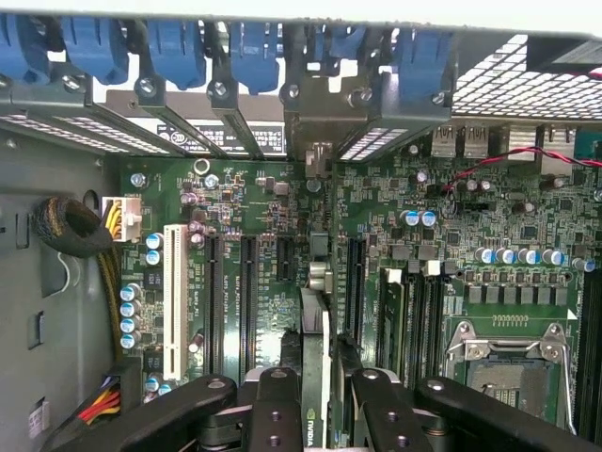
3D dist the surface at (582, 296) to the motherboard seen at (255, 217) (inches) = 8
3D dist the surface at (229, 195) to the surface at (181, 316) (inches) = 3
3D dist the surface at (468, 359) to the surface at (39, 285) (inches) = 9
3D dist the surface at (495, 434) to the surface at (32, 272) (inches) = 7
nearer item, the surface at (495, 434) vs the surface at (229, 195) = surface at (495, 434)
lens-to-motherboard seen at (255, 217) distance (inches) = 8
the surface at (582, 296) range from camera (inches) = 9
